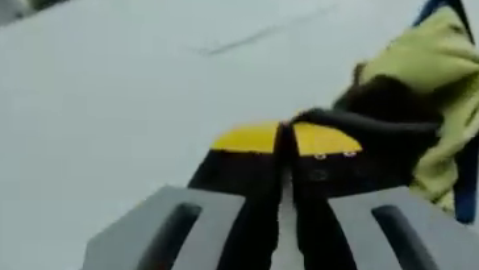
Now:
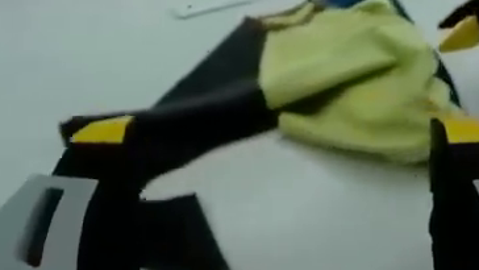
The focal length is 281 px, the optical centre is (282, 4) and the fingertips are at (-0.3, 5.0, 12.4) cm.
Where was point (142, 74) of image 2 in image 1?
[174, 120]
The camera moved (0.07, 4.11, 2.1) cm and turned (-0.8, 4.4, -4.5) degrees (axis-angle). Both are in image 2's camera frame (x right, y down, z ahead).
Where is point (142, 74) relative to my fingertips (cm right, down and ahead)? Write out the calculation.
Same point in image 1: (174, 120)
Lens distortion: too large to triangulate
Depth by eye: about 29.1 cm
Right of the camera: about -16.3 cm
Down from the camera: about 8.2 cm
Offset = (right, down, depth) - fingertips = (-16.3, 8.2, 29.1) - (-0.3, 5.0, 12.4) = (-16.0, 3.2, 16.7) cm
Would closing now pinch that exact spot? no
